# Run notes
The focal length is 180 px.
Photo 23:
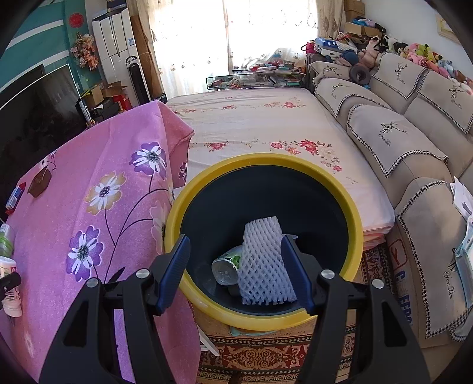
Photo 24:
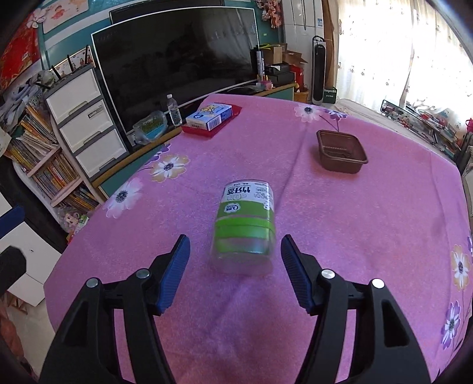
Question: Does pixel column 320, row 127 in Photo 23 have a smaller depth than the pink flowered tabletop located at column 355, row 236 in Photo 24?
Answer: No.

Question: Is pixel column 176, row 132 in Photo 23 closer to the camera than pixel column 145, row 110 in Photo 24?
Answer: Yes.

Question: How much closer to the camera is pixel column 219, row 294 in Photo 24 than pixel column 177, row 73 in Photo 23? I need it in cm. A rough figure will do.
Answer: 202cm.

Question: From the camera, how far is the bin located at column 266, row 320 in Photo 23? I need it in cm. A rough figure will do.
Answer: Roughly 13cm.

